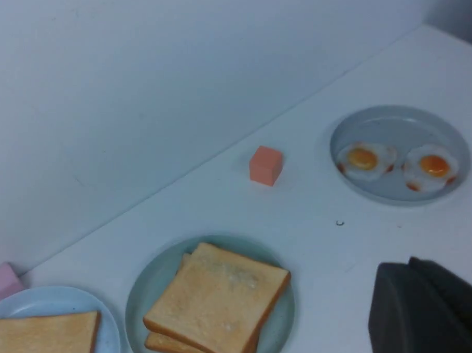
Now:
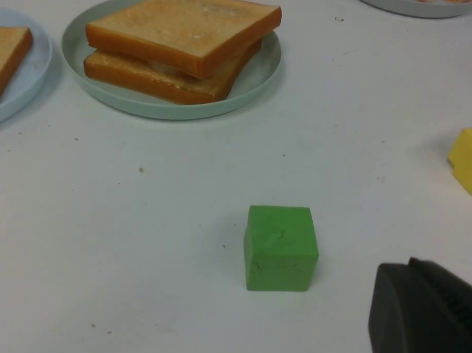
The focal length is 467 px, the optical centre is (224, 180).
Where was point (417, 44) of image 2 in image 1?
[409, 244]
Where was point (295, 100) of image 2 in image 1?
[311, 342]
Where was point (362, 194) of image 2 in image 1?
out of view
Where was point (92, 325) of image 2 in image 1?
out of view
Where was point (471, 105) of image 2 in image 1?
hidden
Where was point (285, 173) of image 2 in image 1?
out of view
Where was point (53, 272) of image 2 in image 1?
out of view
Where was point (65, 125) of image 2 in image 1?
out of view
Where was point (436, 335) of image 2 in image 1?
on the gripper
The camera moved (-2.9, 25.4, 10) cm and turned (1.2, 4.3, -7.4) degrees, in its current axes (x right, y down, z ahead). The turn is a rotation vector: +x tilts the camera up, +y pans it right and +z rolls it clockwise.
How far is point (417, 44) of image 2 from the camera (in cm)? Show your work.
In image 1: (409, 244)
Lens distortion: small
With the camera's turn undone = (409, 244) rotated by (-1.2, -4.3, 7.4) degrees = (360, 273)
Shift in y = 273 - 44 = 229 px
Pixels from centre = 273 - 180 = 93 px
Depth = (focal length · move down - pixels from centre · move ahead) / shift = (467 · 25.4 - 93 · 10) / 229 = (11861.8 - 930) / 229 = 10931.8 / 229 = 47.7 cm
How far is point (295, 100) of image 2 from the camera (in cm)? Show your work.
In image 1: (311, 342)
Lens distortion: small
With the camera's turn undone = (311, 342) rotated by (-1.2, -4.3, 7.4) degrees = (254, 359)
Shift in y = 359 - 100 = 259 px
Pixels from centre = 359 - 180 = 179 px
Depth = (focal length · move down - pixels from centre · move ahead) / shift = (467 · 25.4 - 179 · 10) / 259 = (11861.8 - 1790) / 259 = 10071.8 / 259 = 38.9 cm
